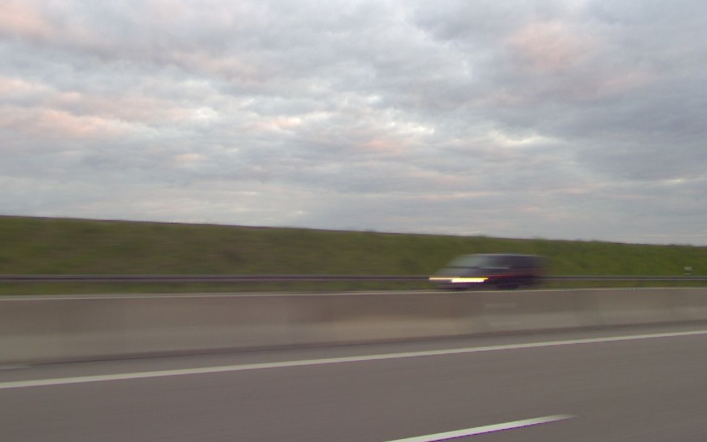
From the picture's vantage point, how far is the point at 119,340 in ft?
28.5

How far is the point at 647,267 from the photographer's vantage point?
55931 mm

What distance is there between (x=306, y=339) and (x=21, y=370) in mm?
4292

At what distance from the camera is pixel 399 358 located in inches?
374

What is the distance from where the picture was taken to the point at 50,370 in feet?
25.2

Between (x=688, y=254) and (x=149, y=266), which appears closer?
(x=149, y=266)

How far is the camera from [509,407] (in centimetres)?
665

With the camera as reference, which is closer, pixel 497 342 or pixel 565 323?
pixel 497 342

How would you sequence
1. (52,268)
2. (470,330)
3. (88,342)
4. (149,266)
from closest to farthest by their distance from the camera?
(88,342), (470,330), (52,268), (149,266)

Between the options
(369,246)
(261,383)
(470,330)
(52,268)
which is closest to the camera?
(261,383)

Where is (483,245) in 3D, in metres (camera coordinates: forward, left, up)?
(47.99, -9.07, -1.73)

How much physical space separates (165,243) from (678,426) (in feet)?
101

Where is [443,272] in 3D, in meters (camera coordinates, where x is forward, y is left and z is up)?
(42.45, -5.64, -3.19)

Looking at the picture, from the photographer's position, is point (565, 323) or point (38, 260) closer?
point (565, 323)

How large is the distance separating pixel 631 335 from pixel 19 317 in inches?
433

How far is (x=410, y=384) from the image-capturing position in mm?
7599

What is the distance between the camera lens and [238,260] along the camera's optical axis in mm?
34936

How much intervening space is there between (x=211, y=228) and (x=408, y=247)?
44.4ft

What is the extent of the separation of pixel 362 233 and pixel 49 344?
115 ft

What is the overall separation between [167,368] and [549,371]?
4954 millimetres

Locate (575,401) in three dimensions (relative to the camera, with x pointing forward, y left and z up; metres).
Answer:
(7.05, -2.29, -1.81)

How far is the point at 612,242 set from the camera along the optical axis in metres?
58.1

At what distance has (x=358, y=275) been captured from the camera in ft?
109
